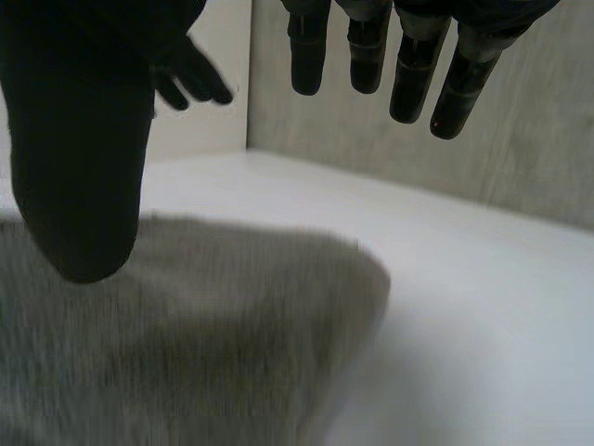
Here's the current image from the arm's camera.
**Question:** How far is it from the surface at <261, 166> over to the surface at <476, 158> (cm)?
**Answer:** 41.2 cm

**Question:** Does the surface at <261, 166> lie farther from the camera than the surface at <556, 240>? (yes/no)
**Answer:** Yes

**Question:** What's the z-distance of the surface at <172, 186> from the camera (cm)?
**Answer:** 63.0 cm

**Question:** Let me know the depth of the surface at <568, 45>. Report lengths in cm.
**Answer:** 49.8 cm

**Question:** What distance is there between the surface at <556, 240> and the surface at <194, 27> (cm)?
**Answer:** 73.8 cm

